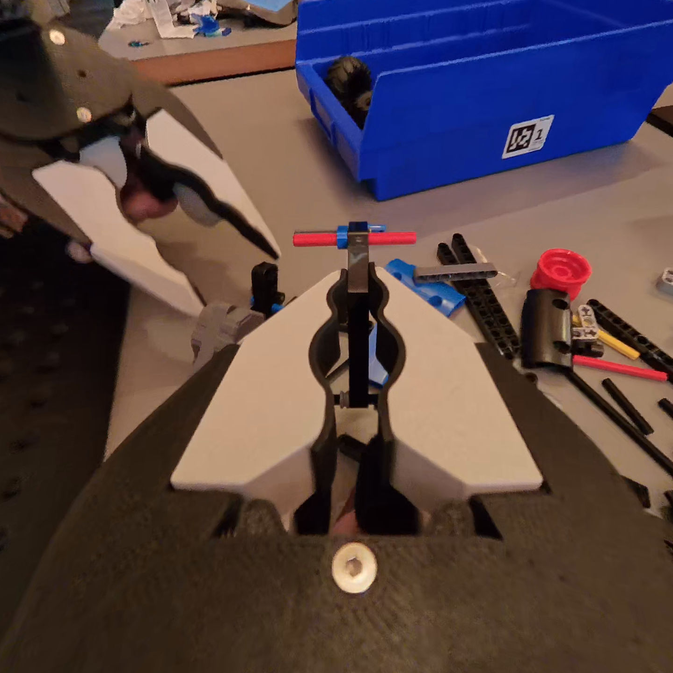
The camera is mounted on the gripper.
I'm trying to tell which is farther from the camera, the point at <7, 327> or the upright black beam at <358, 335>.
The point at <7, 327> is further.
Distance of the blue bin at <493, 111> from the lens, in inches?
10.3 in from the camera.
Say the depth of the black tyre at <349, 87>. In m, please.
Estimated at 0.362 m.
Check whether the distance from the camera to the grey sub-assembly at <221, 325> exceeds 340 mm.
No.
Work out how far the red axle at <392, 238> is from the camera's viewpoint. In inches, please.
Roughly 5.6 in.
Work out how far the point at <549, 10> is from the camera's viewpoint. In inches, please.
I'd estimate 14.6 in.
